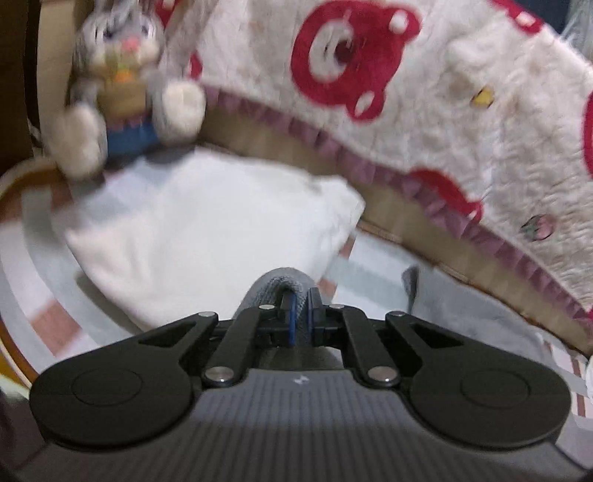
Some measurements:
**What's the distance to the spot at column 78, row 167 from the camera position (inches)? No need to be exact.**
13

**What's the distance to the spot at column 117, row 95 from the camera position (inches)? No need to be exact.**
13

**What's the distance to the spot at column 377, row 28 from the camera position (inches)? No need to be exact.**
14

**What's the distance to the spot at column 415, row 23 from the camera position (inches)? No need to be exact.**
13

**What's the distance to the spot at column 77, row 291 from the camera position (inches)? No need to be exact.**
10

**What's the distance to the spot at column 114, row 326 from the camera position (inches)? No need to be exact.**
10

